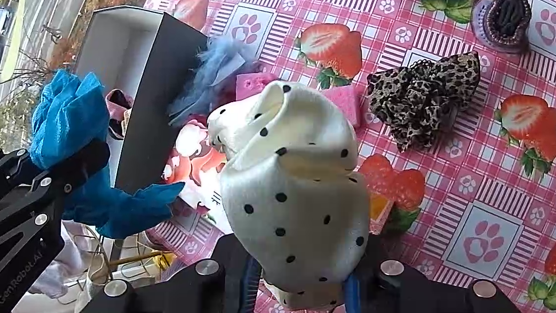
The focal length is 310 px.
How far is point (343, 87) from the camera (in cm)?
31.3
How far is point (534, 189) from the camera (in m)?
0.246
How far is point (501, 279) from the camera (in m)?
0.248
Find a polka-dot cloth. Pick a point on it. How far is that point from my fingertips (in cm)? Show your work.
Where the fingertips would meet: pixel (303, 215), depth ≈ 12.9 cm
Polka-dot cloth: pixel (297, 183), depth ≈ 7.5 cm
Ahead = object depth - fingertip depth = 7.5 - 12.9 = -5.4 cm
Right of the fingertips ≈ -0.2 cm
Down from the fingertips ≈ -2.3 cm
Straight-line distance = sqrt(ahead^2 + right^2 + down^2) = sqrt((-5.4)^2 + (-0.2)^2 + (-2.3)^2) = 5.9 cm
